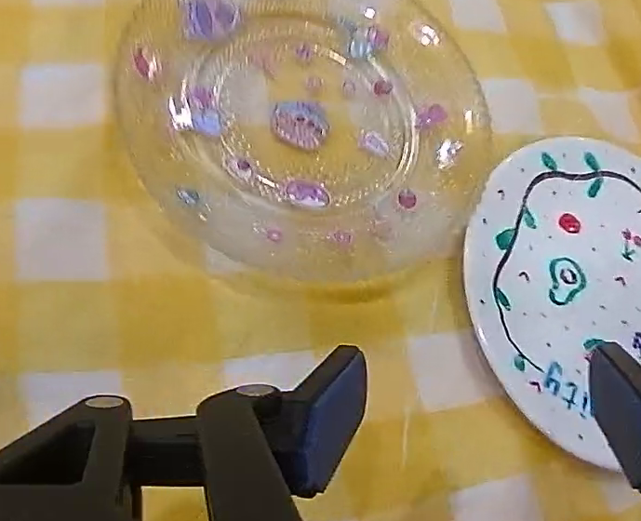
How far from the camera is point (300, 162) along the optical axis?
254 mm

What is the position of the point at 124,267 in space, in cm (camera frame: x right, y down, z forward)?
(-6.4, 0.3, 22.0)

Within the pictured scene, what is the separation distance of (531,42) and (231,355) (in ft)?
0.72

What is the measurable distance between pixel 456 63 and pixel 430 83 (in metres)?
0.02

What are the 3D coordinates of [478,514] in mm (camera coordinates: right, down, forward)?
(50, 88, 222)

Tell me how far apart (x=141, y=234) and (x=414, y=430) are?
0.11m

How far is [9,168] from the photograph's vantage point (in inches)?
8.65

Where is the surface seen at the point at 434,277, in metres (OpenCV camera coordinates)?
(0.042, 0.006, 0.253)

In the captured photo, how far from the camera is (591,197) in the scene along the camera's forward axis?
284 mm

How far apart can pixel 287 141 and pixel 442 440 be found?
0.395 ft

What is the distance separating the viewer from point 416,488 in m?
0.22

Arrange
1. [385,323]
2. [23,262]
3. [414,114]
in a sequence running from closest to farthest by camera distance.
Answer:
[23,262]
[385,323]
[414,114]

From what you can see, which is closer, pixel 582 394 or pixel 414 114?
pixel 582 394

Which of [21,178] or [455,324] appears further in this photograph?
[455,324]

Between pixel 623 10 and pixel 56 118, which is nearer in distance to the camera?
pixel 56 118

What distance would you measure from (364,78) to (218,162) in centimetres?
7.6

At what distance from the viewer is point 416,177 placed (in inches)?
10.49

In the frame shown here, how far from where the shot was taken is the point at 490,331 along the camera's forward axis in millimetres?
239

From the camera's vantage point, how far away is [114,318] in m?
0.21

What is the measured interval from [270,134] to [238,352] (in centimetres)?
8.3

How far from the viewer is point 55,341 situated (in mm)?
205

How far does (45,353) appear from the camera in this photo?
202mm

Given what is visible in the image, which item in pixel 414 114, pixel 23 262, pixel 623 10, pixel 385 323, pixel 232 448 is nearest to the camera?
pixel 232 448
